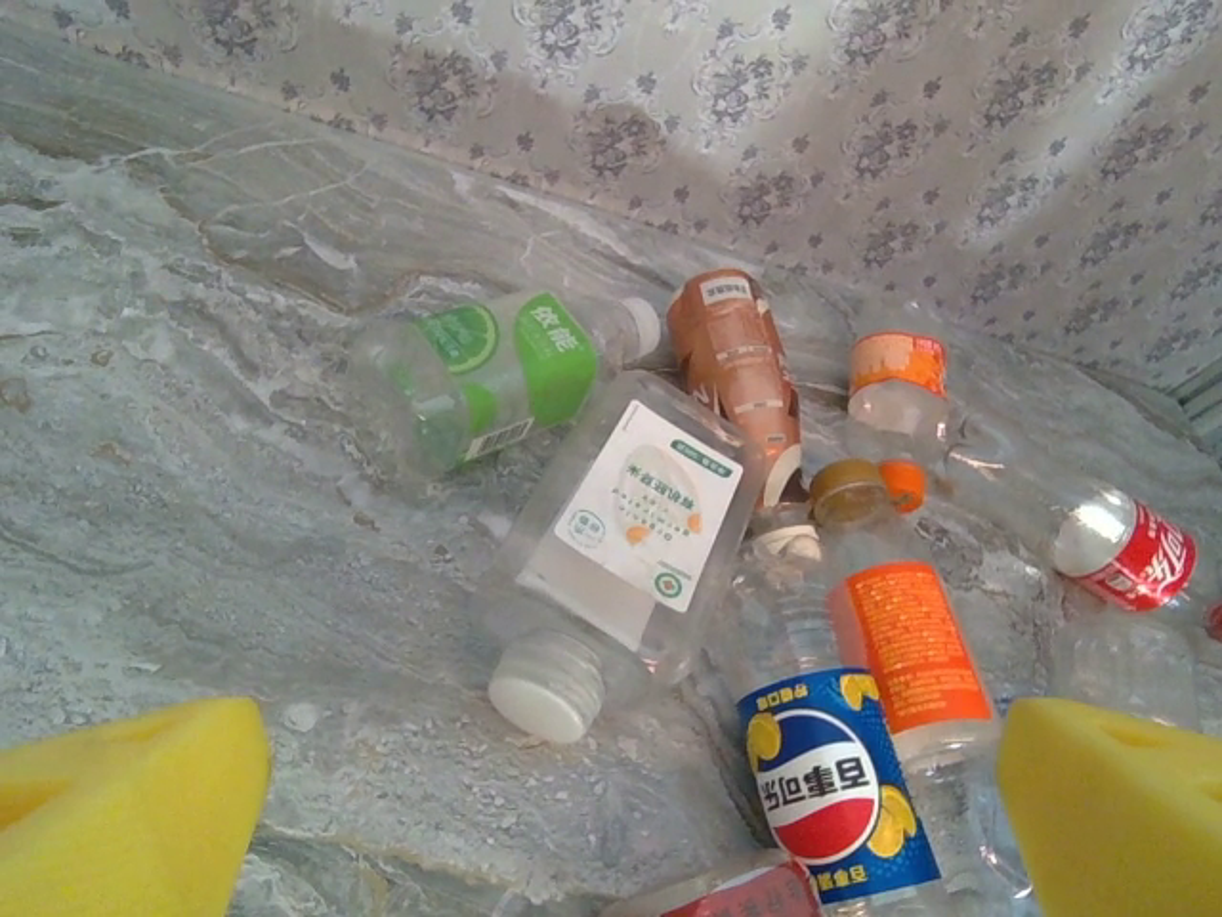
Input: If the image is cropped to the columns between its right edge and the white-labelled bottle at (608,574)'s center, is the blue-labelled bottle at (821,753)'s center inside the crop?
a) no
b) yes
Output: b) yes
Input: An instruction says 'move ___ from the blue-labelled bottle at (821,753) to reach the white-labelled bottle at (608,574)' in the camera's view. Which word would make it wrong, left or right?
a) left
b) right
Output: b) right
